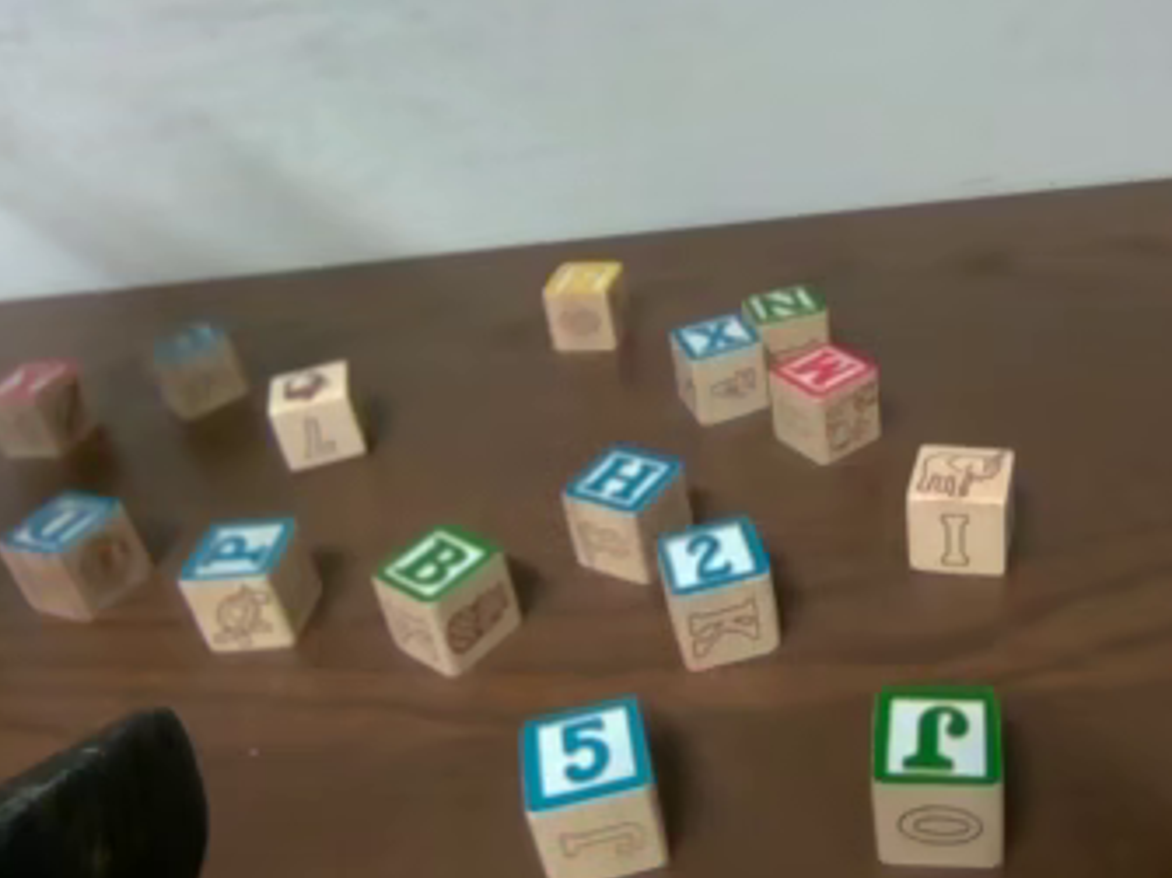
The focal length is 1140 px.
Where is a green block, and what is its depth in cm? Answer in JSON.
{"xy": [935, 725], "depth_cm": 27.2}
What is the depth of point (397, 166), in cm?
60.6
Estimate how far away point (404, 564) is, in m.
0.346
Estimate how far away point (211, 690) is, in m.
0.352
